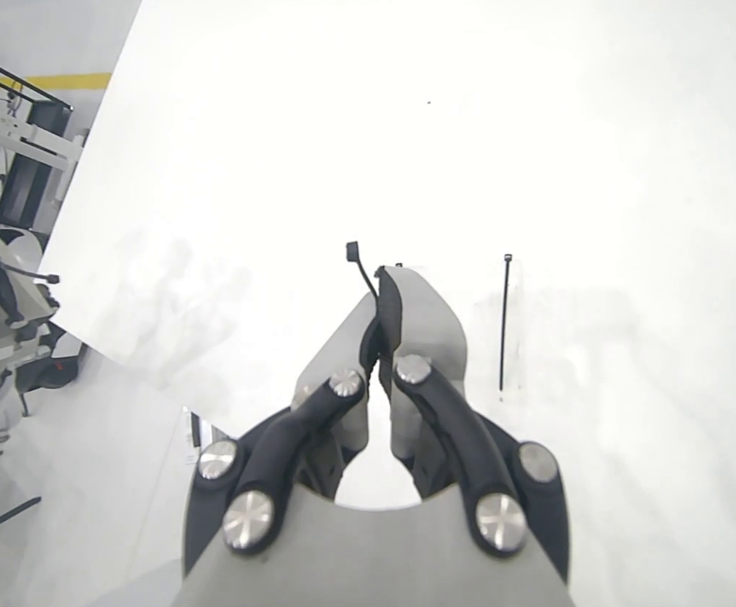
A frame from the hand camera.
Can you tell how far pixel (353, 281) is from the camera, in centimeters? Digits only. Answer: 30.3
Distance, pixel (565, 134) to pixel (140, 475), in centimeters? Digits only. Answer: 178.8
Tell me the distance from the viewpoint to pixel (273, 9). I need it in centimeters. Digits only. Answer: 39.0
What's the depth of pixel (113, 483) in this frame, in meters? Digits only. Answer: 1.466
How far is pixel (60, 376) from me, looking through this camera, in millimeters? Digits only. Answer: 1544
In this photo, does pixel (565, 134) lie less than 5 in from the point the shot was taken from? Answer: no
